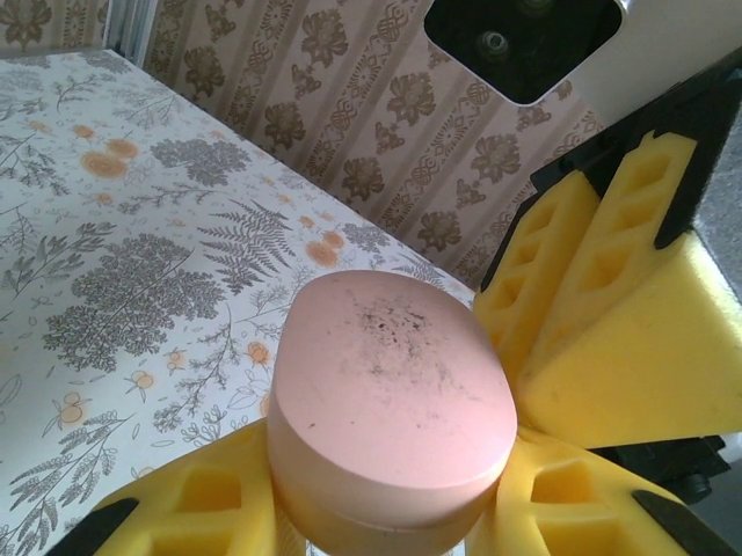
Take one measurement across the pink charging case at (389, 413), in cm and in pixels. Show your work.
Actual size ≈ 3.8 cm
Edges: (268, 413), (515, 413)
Apparent size = 515 − 268 = 247 px
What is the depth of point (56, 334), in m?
0.306
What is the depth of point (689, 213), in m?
0.070
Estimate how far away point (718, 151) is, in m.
0.073
